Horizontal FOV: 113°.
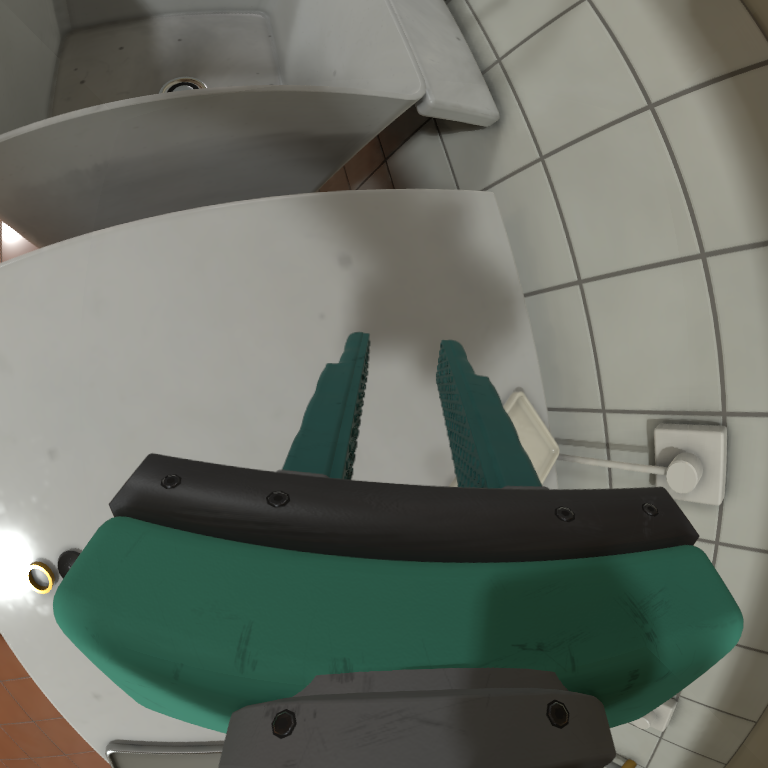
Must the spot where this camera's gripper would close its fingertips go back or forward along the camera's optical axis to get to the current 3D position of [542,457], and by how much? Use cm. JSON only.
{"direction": "forward", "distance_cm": 18.6}

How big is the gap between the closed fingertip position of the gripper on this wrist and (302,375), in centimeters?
9.8

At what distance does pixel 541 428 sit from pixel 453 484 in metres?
0.13

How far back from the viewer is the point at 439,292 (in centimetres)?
33.6

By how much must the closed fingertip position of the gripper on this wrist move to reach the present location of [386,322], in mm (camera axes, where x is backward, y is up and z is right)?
(-102, 35, -9)

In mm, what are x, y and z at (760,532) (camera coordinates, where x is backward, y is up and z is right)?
(-239, -150, 380)

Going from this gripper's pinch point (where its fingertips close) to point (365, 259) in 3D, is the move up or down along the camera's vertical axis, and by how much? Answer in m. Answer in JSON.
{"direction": "up", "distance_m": 0.086}

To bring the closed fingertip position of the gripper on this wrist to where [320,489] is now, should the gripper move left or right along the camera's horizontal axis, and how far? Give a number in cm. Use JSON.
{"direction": "left", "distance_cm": 2.3}

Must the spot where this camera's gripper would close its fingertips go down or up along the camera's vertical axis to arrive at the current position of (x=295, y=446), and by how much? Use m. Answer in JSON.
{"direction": "down", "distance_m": 0.032}

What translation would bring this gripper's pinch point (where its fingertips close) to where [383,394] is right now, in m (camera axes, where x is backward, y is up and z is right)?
(-0.100, -0.023, -0.011)

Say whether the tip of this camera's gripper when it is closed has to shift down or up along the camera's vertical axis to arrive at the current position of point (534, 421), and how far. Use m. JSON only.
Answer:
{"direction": "down", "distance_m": 0.054}

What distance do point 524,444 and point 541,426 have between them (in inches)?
1.11

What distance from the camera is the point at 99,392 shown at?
20.8cm

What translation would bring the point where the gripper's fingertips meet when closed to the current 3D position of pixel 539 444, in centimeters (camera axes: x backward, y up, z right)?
(-18.4, -7.9, 15.6)

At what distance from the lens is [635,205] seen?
0.29 meters

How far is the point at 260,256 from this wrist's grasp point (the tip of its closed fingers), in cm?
13.8

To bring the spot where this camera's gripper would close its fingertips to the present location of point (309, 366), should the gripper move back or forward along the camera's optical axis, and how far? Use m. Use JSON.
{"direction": "forward", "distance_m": 0.071}

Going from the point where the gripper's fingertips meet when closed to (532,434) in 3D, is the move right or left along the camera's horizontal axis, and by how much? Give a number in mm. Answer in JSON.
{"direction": "right", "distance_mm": 145}

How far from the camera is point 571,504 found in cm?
7.5

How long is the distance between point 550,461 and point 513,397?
0.10 metres
